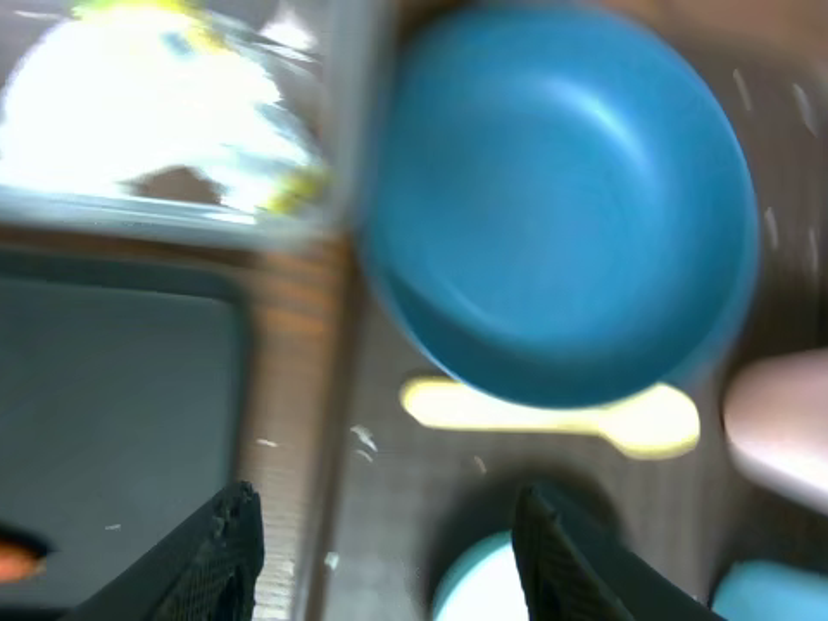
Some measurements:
Estimate the left/right move needed to align the gripper with the light blue bowl at (559,233). Use meters. Roughly is fine.
About 0.10 m to the right, I think.

How far in front of the tool tip does the light blue bowl at (559,233) sit along the tool axis, ignoring sideways offset (meters)? Roughly is fine.
About 0.23 m.

